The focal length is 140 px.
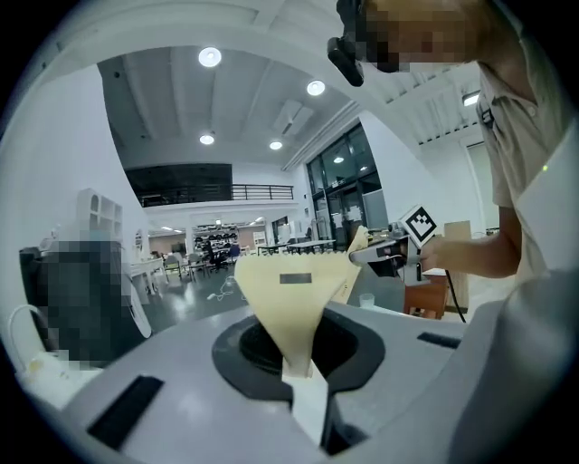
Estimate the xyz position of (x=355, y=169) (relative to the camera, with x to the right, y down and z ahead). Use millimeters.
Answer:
(2434, -2226, 4489)

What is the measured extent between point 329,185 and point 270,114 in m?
3.958

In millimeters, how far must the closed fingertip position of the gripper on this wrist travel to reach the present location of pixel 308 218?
6662

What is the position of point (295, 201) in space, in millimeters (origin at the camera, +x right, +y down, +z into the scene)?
(305, -1528, 7370)

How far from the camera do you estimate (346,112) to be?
3633 mm

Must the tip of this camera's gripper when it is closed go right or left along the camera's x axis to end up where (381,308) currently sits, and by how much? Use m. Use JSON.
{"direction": "right", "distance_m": 0.510}

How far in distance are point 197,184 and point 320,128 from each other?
6.246 meters

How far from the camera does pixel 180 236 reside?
686.8cm

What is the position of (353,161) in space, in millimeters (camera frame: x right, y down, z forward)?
(2375, -2537, 4530)

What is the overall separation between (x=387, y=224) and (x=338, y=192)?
2294 mm

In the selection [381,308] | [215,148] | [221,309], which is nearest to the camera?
[381,308]

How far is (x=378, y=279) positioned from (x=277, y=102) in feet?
21.085

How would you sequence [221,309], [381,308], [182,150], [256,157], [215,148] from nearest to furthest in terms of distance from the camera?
[381,308] → [221,309] → [182,150] → [215,148] → [256,157]

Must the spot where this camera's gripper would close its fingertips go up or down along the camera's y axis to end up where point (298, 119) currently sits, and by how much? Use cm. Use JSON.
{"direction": "up", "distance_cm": 426.2}

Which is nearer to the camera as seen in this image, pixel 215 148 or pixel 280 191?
pixel 215 148

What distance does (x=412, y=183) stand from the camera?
2699mm

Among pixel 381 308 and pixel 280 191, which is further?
pixel 280 191

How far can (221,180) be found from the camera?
6282 millimetres

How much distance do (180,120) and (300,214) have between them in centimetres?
713.7

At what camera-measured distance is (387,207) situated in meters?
3.418

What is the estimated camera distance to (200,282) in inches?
125.18

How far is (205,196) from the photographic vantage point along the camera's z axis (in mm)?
5875

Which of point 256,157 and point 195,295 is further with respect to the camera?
point 256,157

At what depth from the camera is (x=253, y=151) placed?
21.136ft

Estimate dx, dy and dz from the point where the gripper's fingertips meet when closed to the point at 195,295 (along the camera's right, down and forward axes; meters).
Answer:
(-1.909, 1.293, 2.167)

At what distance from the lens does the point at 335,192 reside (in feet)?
17.843

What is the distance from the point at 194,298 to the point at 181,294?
57.7cm
